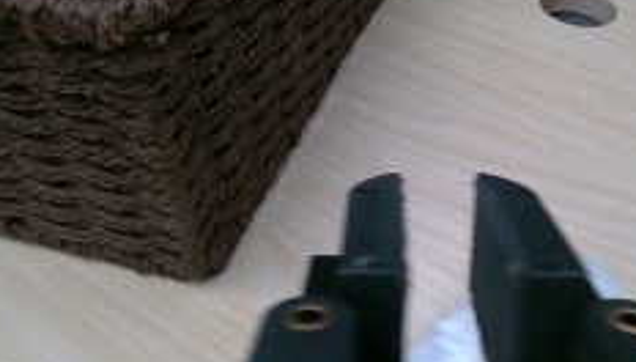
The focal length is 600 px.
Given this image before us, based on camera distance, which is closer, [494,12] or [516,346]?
[516,346]

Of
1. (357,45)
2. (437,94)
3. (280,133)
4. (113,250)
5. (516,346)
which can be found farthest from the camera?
(357,45)

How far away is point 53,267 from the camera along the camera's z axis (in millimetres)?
251

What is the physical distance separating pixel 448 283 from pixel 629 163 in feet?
0.39

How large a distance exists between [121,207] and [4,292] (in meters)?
0.07

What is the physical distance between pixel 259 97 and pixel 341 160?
6.0 cm

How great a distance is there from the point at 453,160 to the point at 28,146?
0.18m

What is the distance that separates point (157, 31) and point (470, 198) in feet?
0.51

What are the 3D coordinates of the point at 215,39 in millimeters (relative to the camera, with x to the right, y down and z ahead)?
(-33, -46, 197)

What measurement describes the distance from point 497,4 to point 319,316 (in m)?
0.35

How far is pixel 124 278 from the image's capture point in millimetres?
244

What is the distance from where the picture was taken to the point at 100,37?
0.15 m

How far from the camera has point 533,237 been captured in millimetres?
81

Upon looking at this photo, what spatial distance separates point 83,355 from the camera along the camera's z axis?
0.22 metres

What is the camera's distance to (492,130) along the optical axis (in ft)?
0.96

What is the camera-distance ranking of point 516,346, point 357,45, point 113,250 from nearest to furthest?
point 516,346
point 113,250
point 357,45

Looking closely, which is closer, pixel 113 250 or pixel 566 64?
pixel 113 250

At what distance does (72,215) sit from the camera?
0.23 m

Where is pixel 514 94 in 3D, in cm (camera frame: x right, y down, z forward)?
(10.7, -4.7, 31.4)

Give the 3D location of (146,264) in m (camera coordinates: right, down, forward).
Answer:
(-0.065, 0.032, 0.239)

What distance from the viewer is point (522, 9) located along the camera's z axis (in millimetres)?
373

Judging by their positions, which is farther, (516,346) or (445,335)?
(445,335)

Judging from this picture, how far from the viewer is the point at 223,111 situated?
0.22 m
